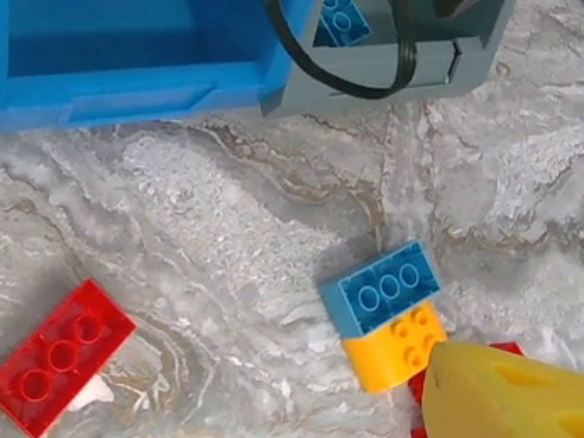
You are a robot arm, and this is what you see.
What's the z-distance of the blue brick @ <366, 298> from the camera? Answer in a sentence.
The blue brick @ <366, 298> lies at roughly 36.3 cm from the camera.
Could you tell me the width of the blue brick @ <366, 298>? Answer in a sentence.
Edge to edge, the blue brick @ <366, 298> spans 3.2 cm.
